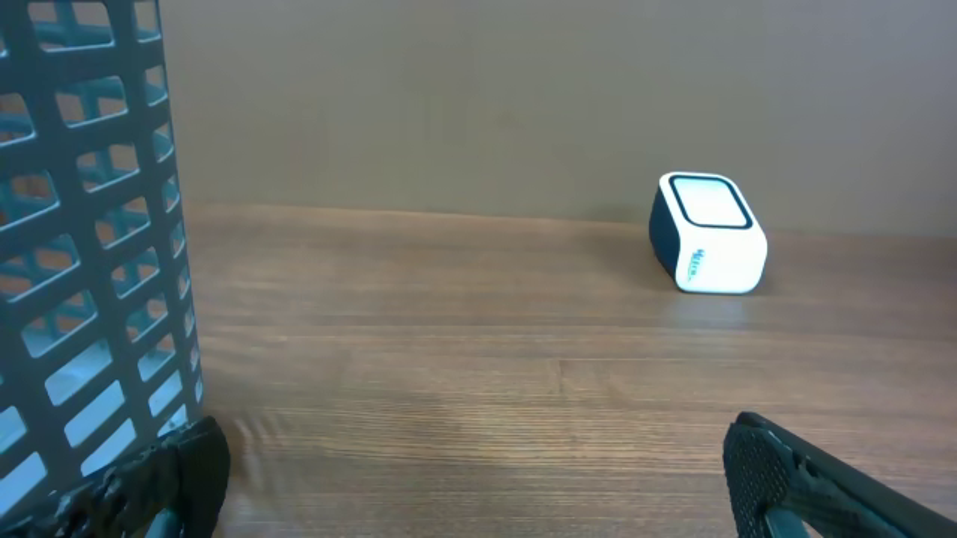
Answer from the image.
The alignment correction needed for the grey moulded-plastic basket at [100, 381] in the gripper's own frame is 0.15 metres left and 0.05 metres down.
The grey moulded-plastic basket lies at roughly 0.19 metres from the camera.
